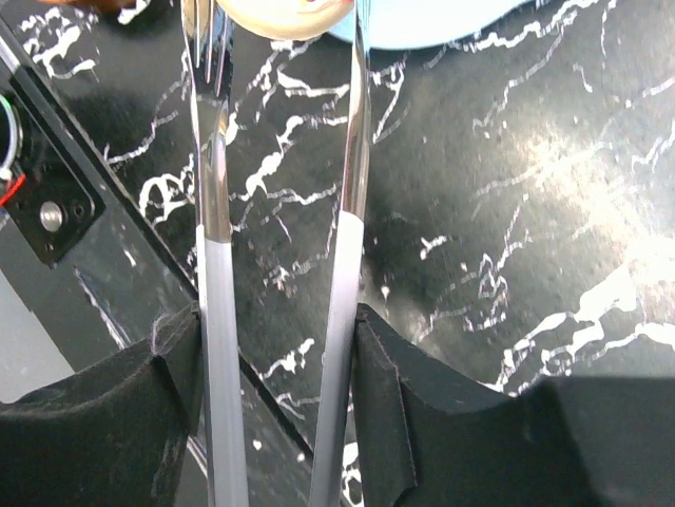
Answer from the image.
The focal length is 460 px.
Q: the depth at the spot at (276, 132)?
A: 10.3 inches
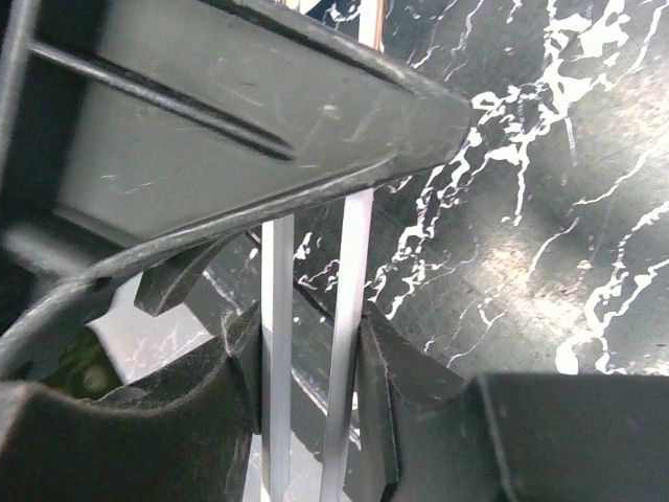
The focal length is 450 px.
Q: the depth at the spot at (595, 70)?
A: 10.6 inches
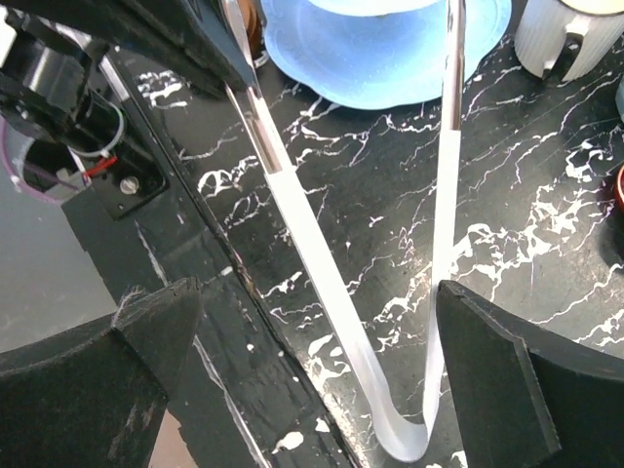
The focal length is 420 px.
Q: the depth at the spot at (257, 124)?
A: 6.9 inches
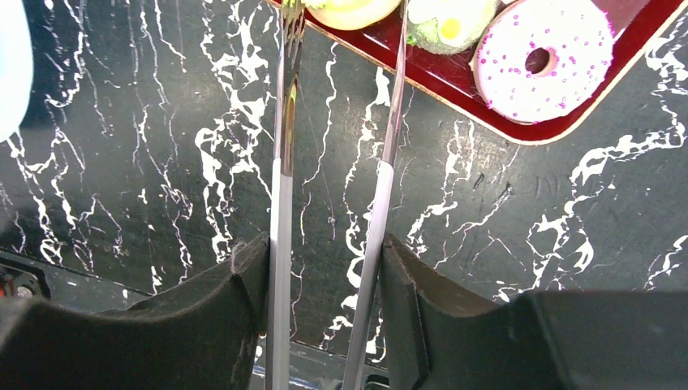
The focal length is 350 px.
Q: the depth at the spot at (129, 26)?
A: 10.2 inches
